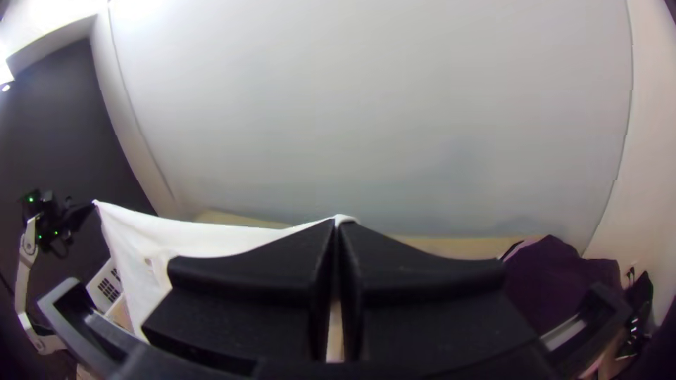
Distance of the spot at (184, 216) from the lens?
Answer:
From where the picture was taken, the spot at (184, 216) is about 1.153 metres away.
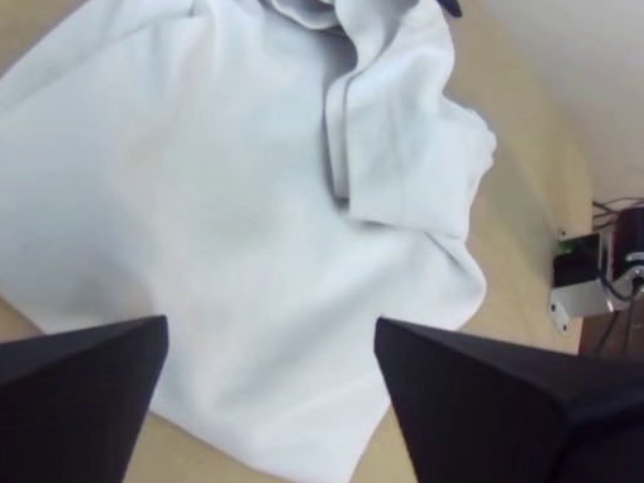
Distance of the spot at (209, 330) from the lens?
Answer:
From where the picture was taken, the spot at (209, 330) is about 0.160 metres away.
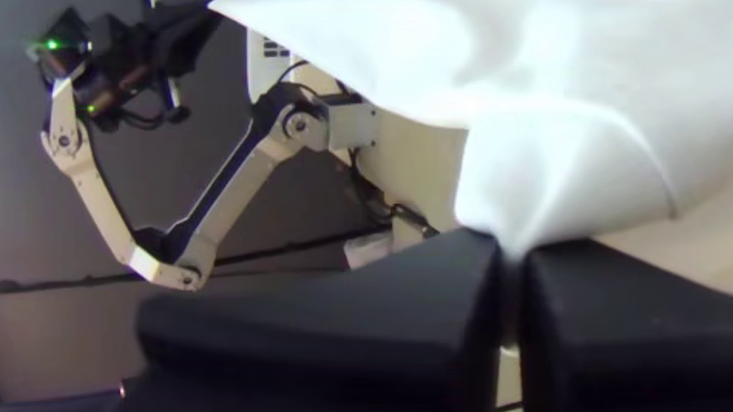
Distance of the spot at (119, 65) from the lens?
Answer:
From where the picture was taken, the spot at (119, 65) is about 0.482 metres away.
